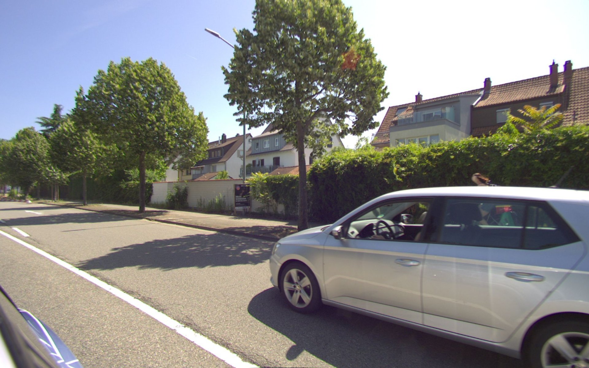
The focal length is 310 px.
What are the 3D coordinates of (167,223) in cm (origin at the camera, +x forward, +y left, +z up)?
(1495, 601, -193)

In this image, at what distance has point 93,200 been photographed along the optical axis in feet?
119

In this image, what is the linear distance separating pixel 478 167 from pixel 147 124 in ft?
48.6

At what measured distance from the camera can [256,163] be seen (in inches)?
1687

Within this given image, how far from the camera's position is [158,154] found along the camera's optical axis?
15.7 metres

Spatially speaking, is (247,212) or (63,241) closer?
(63,241)

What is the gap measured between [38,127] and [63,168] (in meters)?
49.3

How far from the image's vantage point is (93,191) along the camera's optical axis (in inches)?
1426

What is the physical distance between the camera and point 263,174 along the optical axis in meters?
38.1

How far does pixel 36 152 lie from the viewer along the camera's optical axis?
41842 mm

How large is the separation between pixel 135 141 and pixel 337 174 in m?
12.7

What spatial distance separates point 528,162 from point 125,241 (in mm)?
11511

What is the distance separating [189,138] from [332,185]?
898cm

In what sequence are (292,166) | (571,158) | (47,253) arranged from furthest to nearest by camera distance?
(292,166)
(47,253)
(571,158)

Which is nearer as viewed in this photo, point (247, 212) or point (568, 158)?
point (568, 158)

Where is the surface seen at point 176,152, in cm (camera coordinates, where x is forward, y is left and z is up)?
(1742, 643, 168)

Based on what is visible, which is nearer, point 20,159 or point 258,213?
point 258,213

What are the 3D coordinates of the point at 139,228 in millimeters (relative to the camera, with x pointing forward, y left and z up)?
(13965, 6869, -2000)

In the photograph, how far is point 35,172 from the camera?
4076 centimetres

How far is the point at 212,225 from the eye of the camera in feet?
46.2

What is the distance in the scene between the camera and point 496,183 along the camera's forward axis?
7.00 m

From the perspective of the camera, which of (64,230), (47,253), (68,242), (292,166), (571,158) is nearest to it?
(571,158)

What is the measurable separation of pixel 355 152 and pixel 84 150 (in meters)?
22.1
